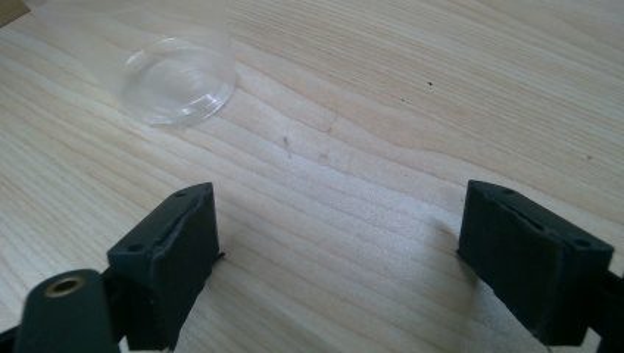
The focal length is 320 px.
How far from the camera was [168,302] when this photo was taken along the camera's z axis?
0.061 m

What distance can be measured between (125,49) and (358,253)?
13.9 cm

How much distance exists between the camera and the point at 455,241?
103mm

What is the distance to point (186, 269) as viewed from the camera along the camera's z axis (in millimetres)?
69

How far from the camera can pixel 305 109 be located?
0.426ft

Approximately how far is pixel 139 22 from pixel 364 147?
0.421ft

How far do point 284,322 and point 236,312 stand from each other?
0.047 ft

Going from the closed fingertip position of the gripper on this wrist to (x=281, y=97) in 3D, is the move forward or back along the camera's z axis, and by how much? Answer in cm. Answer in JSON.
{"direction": "forward", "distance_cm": 2.1}

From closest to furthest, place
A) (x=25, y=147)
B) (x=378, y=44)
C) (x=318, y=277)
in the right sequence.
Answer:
1. (x=318, y=277)
2. (x=25, y=147)
3. (x=378, y=44)

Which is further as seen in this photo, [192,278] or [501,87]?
[501,87]

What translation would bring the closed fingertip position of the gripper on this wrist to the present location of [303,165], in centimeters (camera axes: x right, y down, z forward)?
(-1.2, -1.1, 0.5)

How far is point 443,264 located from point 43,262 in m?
0.125

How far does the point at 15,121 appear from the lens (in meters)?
0.127

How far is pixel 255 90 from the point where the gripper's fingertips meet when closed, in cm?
5.8

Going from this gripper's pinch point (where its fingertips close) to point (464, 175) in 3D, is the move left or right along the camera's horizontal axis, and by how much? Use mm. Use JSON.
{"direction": "right", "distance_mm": 46}

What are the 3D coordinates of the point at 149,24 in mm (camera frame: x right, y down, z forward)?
(-79, -74, 155)

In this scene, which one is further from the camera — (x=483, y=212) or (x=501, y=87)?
(x=501, y=87)

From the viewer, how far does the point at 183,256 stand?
68mm

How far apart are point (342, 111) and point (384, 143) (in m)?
0.022

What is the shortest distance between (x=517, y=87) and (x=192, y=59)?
142 millimetres

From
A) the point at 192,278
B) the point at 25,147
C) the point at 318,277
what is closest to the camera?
the point at 192,278

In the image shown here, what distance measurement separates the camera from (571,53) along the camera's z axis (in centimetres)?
14.7

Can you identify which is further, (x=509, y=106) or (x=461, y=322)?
(x=509, y=106)

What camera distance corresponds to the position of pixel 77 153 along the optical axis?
0.119 metres

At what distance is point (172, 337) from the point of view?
63mm

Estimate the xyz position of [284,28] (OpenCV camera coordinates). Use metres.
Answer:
(-0.013, -0.072, 0.155)

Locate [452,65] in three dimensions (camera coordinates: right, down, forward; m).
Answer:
(0.063, -0.050, 0.143)
